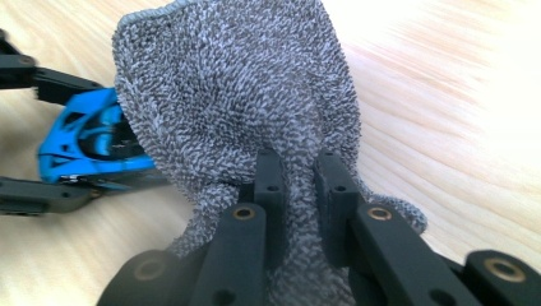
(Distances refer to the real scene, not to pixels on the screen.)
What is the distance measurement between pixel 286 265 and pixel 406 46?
0.181m

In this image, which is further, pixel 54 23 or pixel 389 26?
pixel 54 23

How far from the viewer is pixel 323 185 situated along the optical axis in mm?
85

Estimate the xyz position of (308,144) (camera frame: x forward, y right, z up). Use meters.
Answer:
(0.102, 0.014, 0.003)

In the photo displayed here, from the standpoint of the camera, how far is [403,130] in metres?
0.164

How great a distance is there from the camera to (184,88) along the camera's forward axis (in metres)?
0.115

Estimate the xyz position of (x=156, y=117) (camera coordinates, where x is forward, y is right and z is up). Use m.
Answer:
(0.111, -0.045, 0.014)

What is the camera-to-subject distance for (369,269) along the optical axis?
0.216 ft

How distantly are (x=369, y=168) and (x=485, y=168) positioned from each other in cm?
6.1

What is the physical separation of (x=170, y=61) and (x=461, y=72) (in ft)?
0.587

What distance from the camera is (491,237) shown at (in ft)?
0.434

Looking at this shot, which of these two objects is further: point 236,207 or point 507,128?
point 507,128

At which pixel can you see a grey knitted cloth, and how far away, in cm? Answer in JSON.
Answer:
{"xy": [236, 109], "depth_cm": 11.0}

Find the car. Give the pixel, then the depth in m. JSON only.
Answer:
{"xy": [89, 143], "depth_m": 0.157}

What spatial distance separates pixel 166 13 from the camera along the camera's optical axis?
12.1 cm

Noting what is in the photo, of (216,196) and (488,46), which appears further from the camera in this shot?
(488,46)

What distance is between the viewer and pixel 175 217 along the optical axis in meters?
0.155

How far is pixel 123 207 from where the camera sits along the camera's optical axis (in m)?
0.162

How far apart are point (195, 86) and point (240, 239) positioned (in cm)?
7.5
